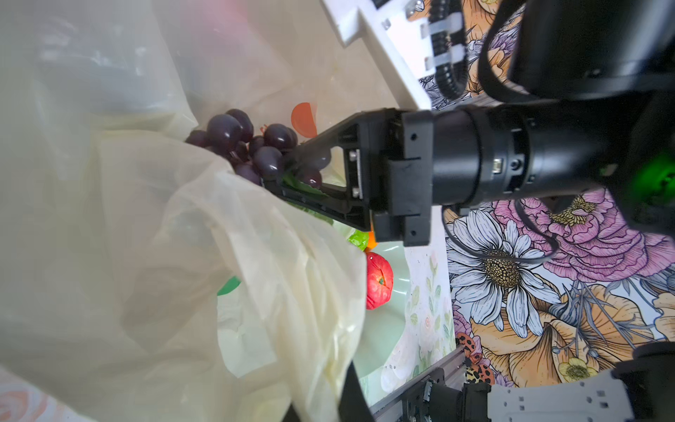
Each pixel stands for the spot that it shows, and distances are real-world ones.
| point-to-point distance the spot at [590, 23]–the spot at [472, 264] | 78.8 cm |
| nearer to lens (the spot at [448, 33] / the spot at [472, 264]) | the spot at [448, 33] |
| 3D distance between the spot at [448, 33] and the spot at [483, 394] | 49.9 cm |
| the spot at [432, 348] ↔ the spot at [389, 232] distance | 56.1 cm |
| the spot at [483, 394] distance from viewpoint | 39.0 cm |
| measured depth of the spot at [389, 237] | 13.8 cm |
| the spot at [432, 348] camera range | 55.8 cm |
